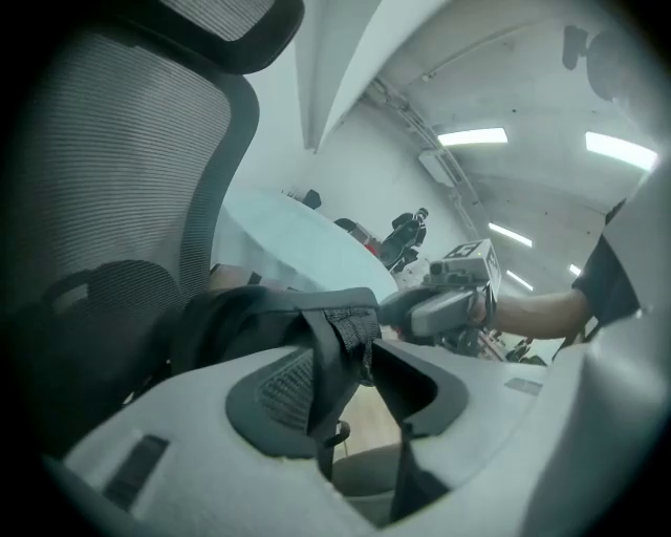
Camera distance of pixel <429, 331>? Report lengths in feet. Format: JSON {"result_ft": 0.4}
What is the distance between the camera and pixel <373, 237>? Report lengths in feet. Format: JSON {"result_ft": 10.3}
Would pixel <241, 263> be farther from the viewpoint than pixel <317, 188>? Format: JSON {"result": false}
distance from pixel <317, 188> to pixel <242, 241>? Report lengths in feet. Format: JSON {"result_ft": 10.6}
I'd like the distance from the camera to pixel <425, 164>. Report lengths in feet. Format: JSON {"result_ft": 9.9}
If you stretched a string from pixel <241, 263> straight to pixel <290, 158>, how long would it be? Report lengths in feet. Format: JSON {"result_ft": 5.8}
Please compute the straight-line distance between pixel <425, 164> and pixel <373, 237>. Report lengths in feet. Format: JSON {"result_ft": 7.3}
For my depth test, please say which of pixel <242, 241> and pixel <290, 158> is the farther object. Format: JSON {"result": "pixel <290, 158>"}
